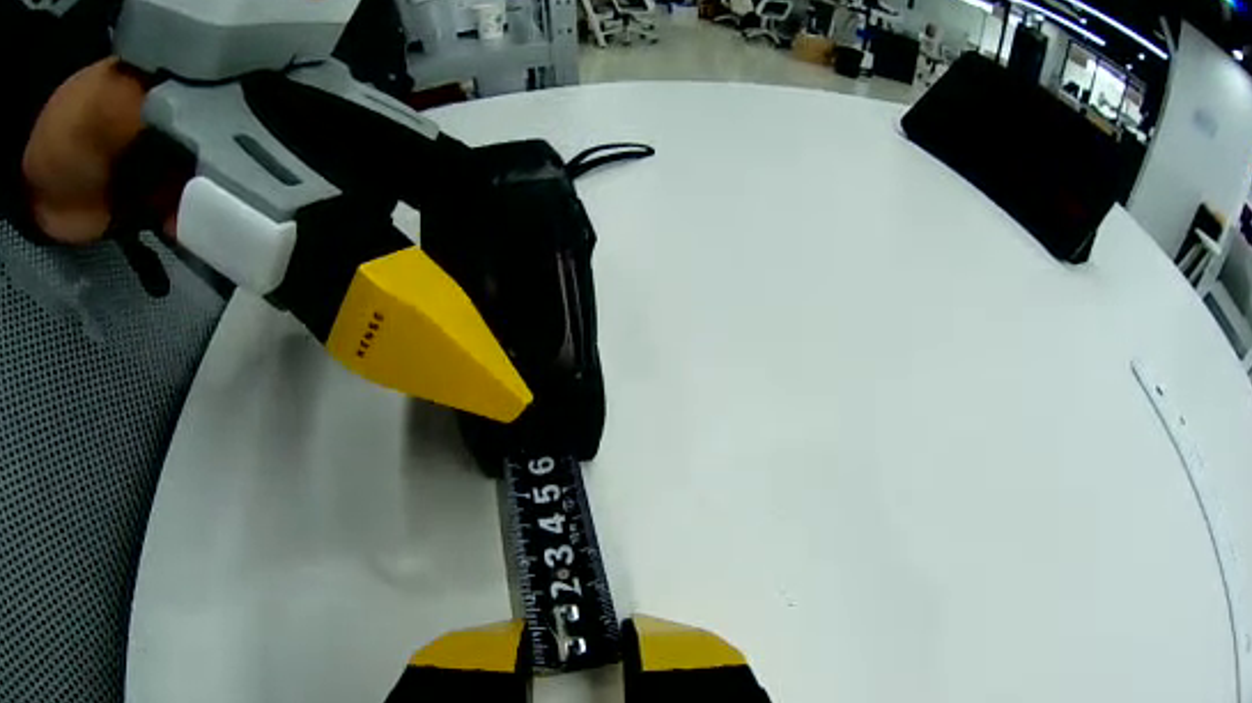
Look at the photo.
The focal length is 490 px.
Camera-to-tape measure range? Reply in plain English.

Maybe 0.125 m.

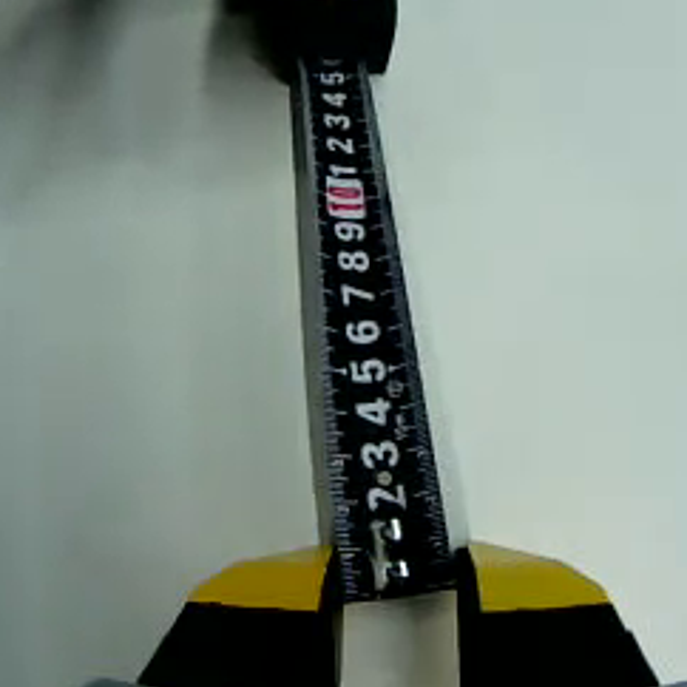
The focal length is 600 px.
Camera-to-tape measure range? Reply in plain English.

Maybe 0.122 m.

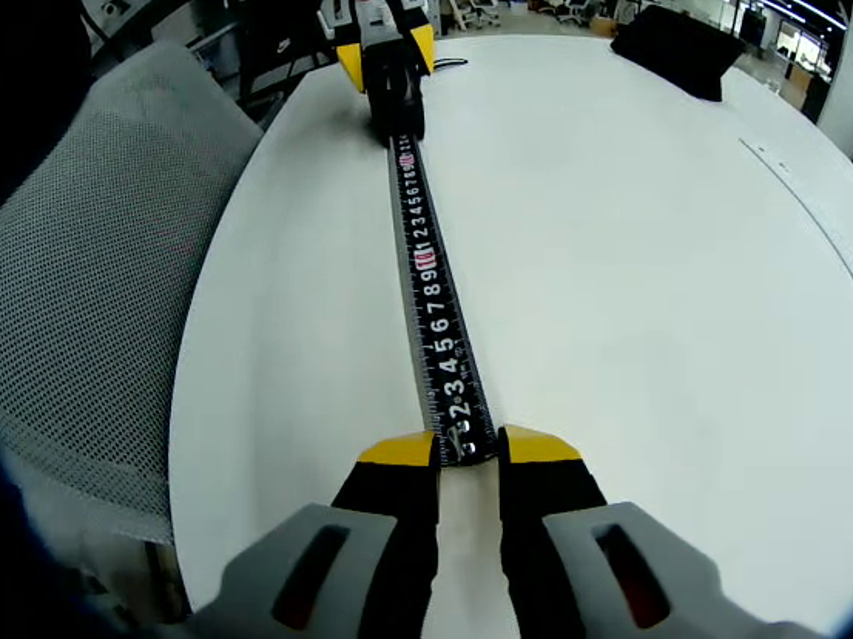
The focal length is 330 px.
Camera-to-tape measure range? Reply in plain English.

Maybe 0.129 m.

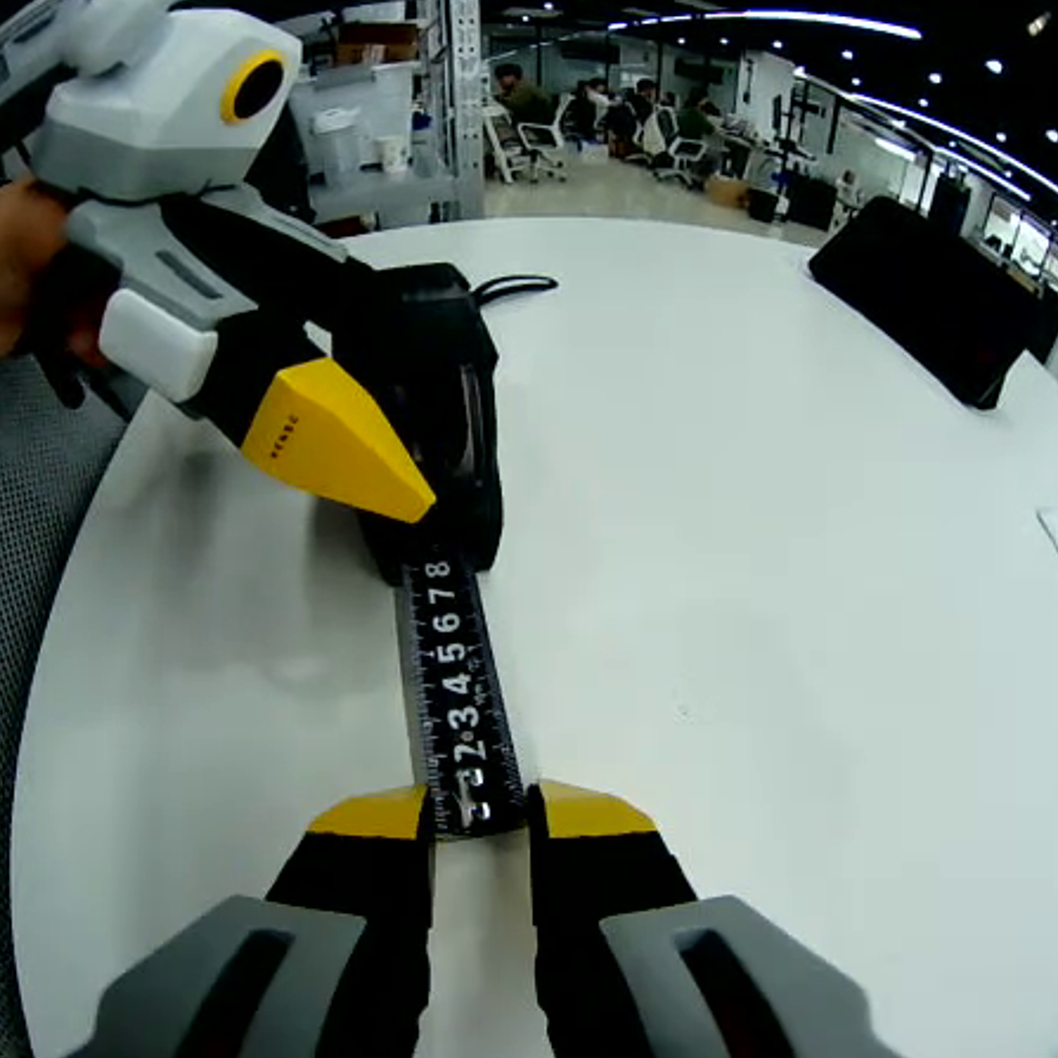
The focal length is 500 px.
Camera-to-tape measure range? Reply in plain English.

Maybe 0.118 m.

